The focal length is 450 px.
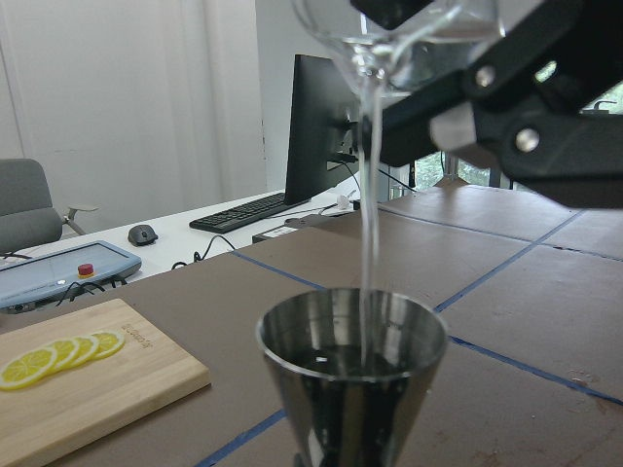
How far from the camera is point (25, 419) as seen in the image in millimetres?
390

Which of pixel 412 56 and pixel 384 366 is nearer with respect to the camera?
pixel 412 56

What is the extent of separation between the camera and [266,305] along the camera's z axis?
2.049 feet

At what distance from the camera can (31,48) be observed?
2157 millimetres

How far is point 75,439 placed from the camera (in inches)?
14.74

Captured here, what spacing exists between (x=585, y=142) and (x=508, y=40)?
0.031 meters

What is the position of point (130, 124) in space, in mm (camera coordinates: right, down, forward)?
(-1032, -639, 2578)

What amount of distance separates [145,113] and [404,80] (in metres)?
2.778

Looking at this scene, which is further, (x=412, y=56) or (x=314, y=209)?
(x=314, y=209)

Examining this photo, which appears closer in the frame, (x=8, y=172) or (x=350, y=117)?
(x=350, y=117)

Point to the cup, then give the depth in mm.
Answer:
(394, 40), 113 mm

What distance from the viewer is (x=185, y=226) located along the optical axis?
1.361 metres

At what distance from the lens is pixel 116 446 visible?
0.382m

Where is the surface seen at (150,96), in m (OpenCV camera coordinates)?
(-0.940, -0.811, 2.631)

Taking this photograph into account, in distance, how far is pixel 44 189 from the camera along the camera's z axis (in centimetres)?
216.0

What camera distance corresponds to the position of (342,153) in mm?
1209

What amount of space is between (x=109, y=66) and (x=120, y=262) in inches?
72.92

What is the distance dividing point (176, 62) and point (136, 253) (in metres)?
1.858
